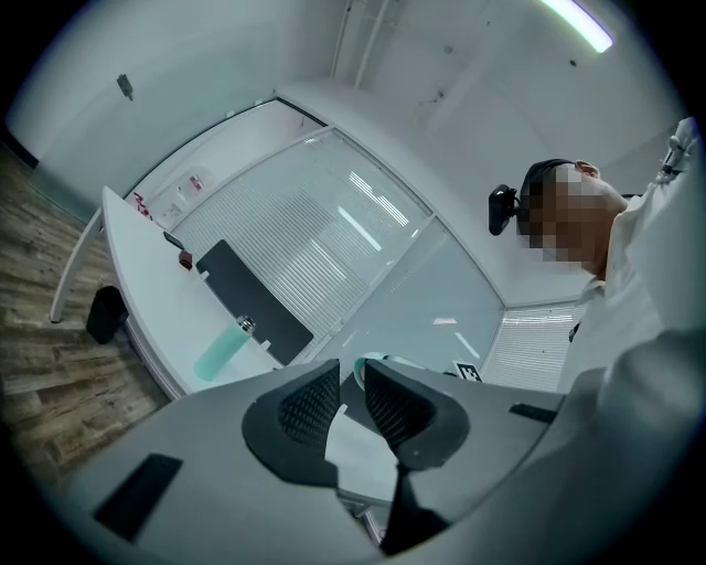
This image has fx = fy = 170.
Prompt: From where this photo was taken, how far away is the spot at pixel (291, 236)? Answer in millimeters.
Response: 1003 mm.

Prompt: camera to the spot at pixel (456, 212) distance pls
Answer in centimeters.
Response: 139.4 cm.

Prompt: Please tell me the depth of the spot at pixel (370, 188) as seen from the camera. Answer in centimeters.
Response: 122.7 cm.

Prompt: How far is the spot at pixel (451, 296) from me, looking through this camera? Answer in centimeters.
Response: 122.5 cm.

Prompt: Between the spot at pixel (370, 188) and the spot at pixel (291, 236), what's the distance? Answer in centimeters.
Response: 73.1 cm.

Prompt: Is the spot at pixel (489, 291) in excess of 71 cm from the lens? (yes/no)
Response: Yes.

